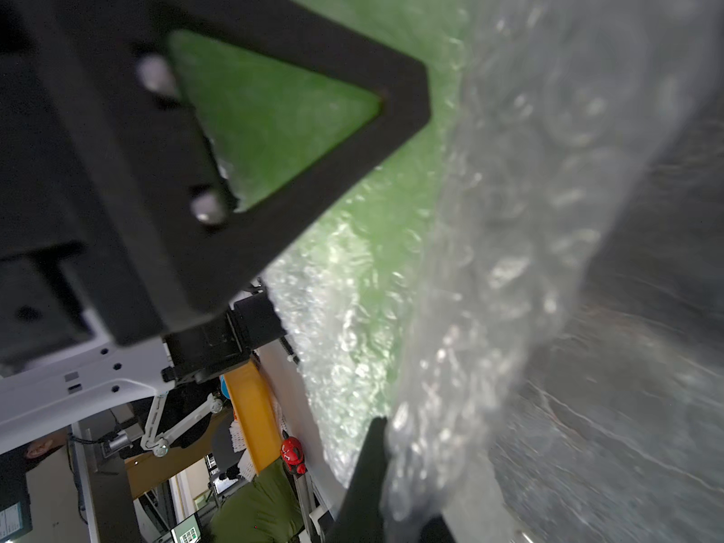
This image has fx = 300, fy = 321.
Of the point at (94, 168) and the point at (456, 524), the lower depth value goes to the point at (94, 168).
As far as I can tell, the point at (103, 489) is 73.2 centimetres from the camera.
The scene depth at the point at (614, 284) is 9.5 centimetres.
